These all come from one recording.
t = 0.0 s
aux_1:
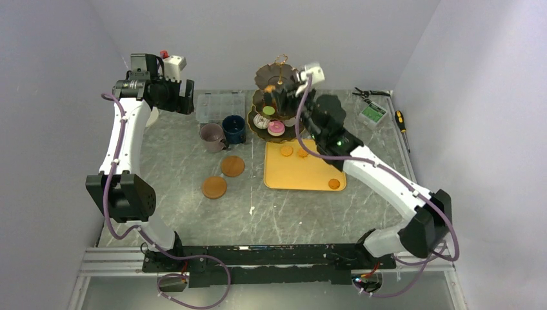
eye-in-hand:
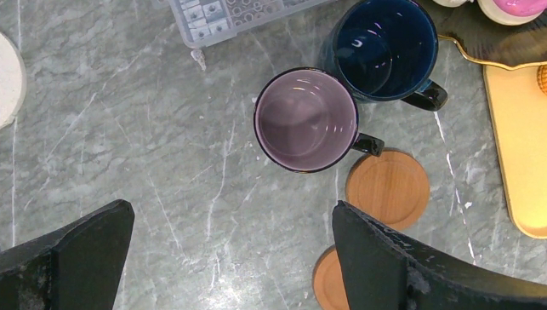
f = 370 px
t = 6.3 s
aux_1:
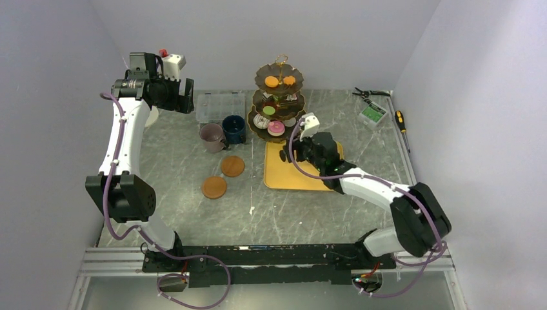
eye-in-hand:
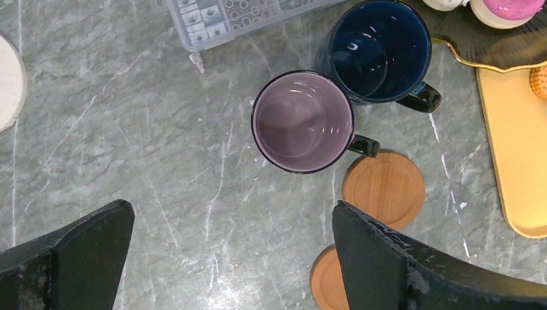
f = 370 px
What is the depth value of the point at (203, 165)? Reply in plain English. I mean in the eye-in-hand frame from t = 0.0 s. From the lens, the point at (203, 165) is about 39.4 cm away.
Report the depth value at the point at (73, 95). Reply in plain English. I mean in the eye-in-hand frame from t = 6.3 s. The estimated depth of the point at (73, 95) from the camera is 38.2 cm.
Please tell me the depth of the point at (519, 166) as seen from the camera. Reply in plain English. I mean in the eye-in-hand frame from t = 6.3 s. From where the picture was taken, the point at (519, 166) is about 42.8 cm away.
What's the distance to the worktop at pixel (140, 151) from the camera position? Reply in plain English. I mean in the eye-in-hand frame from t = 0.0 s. The camera's distance to the worktop at pixel (140, 151) comes out to 38.7 cm.
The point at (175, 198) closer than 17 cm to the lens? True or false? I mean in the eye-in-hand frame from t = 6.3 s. False
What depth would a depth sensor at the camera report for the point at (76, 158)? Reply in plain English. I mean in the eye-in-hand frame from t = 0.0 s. The distance from the camera to the point at (76, 158) is 38.2 cm.
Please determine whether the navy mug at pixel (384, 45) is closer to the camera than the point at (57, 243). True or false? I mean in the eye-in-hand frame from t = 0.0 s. False
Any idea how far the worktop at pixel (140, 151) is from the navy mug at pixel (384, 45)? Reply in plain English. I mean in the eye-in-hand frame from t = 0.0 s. The Euclidean distance from the worktop at pixel (140, 151) to the navy mug at pixel (384, 45) measures 28.0 cm.
